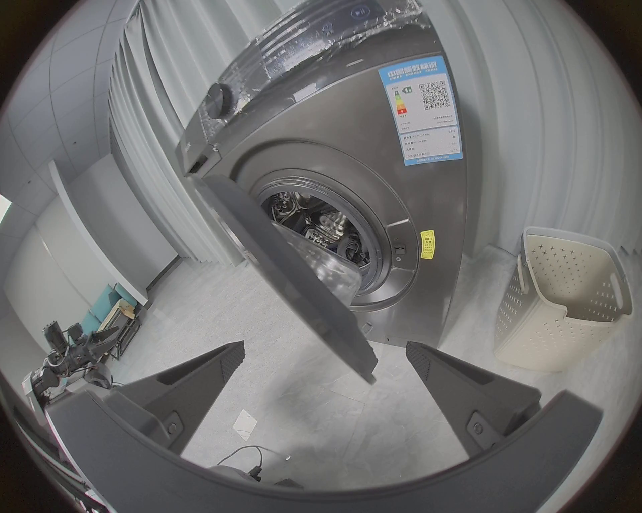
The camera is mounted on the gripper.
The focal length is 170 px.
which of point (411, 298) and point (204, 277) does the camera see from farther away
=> point (204, 277)
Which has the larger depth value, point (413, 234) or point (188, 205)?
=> point (188, 205)
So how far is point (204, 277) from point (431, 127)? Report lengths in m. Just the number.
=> 2.293
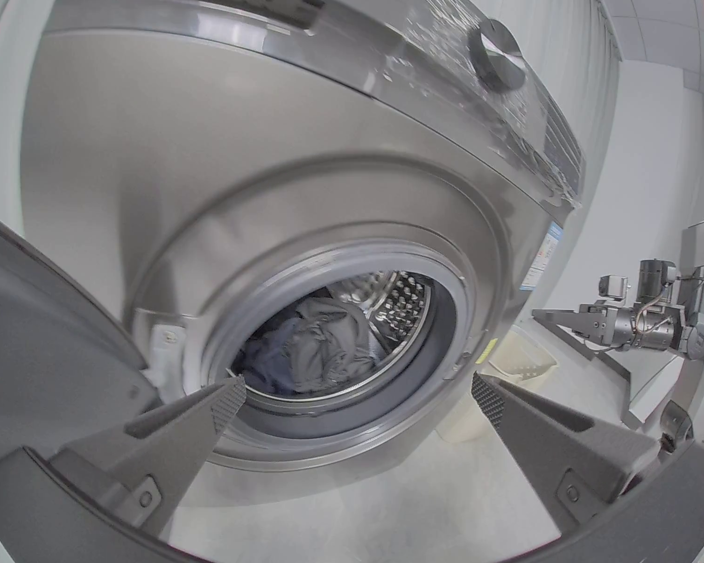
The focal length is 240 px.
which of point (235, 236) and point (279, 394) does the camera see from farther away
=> point (279, 394)
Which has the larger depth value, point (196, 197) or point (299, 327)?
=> point (299, 327)
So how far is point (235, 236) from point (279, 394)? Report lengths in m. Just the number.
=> 0.333
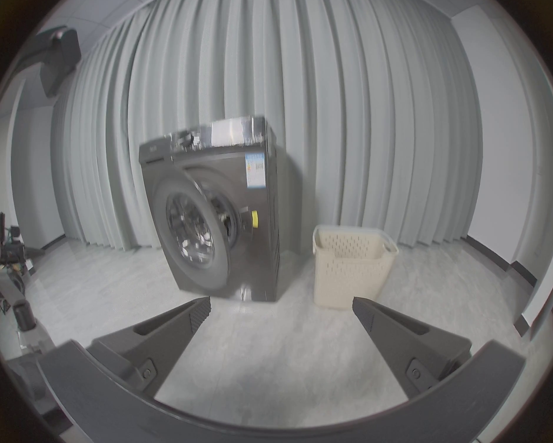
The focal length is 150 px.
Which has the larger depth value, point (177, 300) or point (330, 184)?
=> point (330, 184)
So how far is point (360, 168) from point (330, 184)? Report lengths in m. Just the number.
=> 0.240
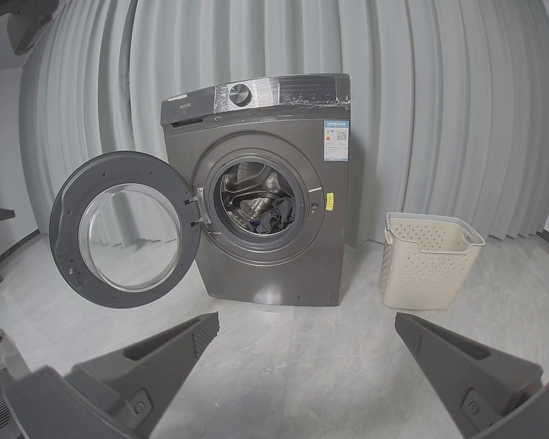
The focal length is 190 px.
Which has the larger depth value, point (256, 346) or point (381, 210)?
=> point (381, 210)
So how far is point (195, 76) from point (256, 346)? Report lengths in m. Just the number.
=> 1.388
